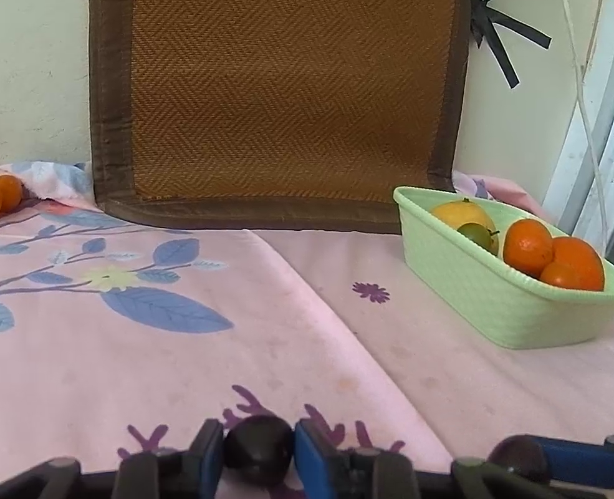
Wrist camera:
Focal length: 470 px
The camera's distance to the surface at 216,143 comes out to 0.411 m.
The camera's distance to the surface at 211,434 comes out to 0.127 m.
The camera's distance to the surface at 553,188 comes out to 0.650 m.
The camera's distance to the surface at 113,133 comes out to 0.375 m.
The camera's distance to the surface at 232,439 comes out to 0.136 m.
